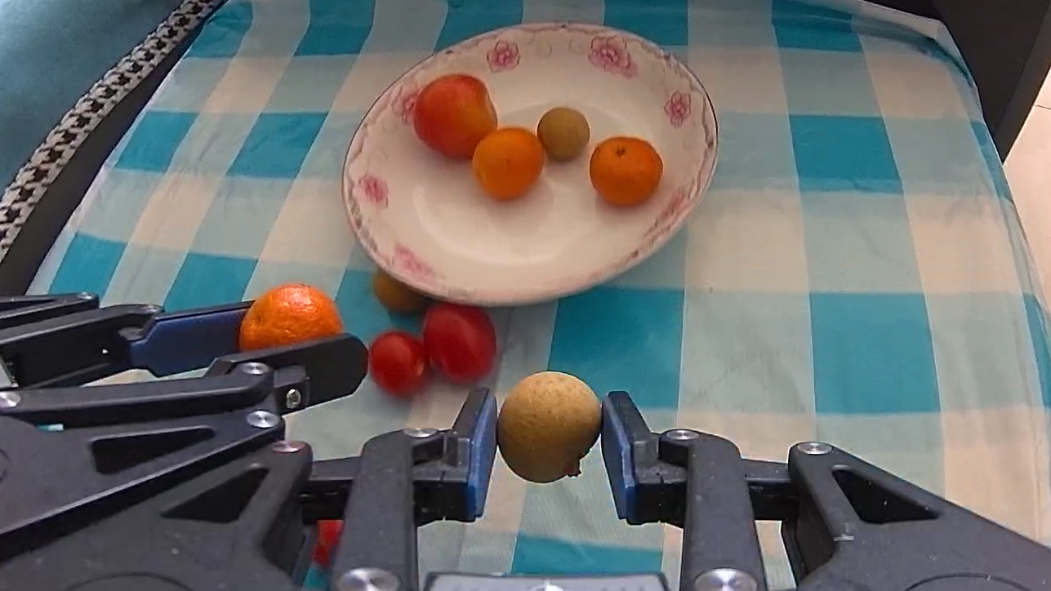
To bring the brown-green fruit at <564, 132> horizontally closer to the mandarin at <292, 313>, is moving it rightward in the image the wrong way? yes
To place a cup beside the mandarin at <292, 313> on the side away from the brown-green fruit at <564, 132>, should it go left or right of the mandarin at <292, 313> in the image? left
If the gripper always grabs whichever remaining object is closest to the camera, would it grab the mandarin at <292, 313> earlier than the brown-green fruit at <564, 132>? yes
